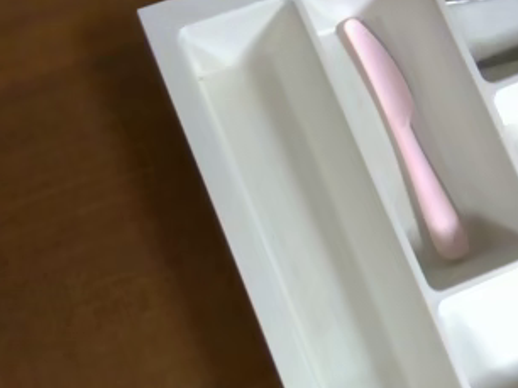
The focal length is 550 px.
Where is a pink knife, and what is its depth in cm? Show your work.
Pixel: (381, 72)
Opposite edges: (358, 21), (460, 257)
Apparent size = √((460 − 358)² + (257 − 21)²) = 257 px
True size ≈ 17.3 cm
Depth = focal length × true size / apparent size = 550 × 17.3 / 257 = 37.0 cm
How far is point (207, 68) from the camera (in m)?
0.361
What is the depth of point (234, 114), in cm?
36.7
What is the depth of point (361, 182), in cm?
32.7
